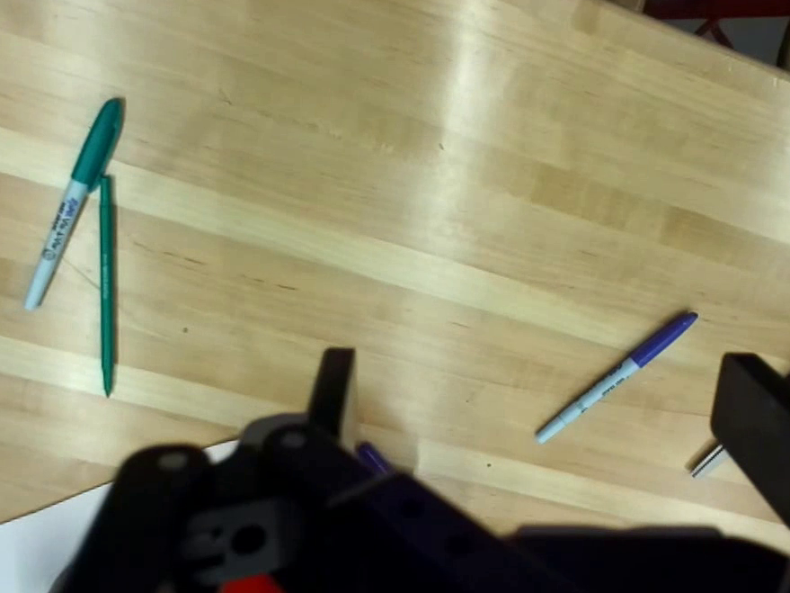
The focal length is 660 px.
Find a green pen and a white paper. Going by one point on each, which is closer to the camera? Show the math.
Green pen: pixel (107, 185), depth ≈ 39.5 cm
White paper: pixel (15, 556), depth ≈ 46.9 cm
Depths: 39.5 < 46.9
Answer: green pen
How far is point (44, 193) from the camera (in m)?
0.40
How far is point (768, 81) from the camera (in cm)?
41.4
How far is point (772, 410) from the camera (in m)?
0.14
